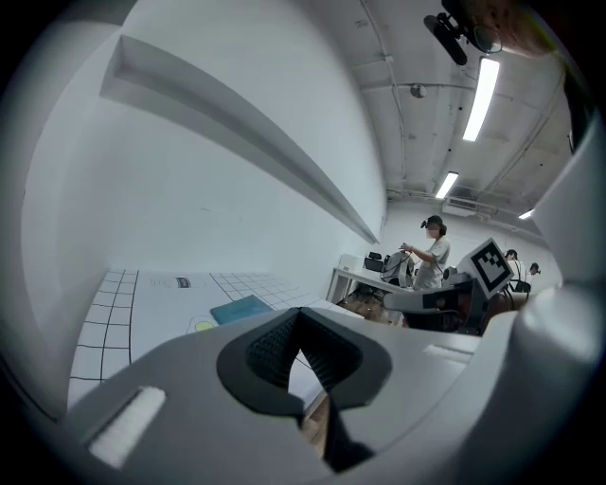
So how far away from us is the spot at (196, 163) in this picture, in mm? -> 448 mm
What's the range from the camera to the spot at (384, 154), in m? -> 2.453 m
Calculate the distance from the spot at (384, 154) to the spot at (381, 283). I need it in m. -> 2.615 m
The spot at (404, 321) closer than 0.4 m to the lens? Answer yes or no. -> yes
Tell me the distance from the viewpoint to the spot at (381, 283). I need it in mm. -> 1475 mm
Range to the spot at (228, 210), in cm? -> 61.0 cm
